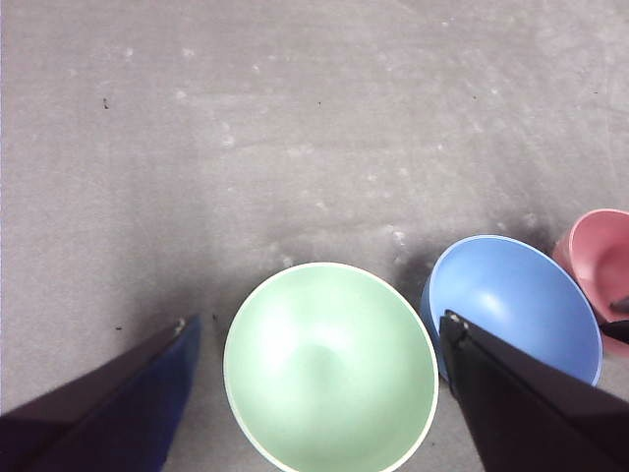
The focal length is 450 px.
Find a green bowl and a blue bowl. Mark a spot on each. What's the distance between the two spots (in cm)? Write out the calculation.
Green bowl: pixel (331, 369), depth ≈ 37.2 cm
Blue bowl: pixel (512, 303), depth ≈ 42.2 cm
Difference in the image plane ≈ 17.8 cm
Depth difference = 42.2 − 37.2 = 5.0 cm
Distance = √(difference in the image plane² + depth difference²) = √(17.8² + 5.0²) = 18.5 cm
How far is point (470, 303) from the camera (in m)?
0.428
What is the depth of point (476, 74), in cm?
65.0
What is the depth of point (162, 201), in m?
0.428
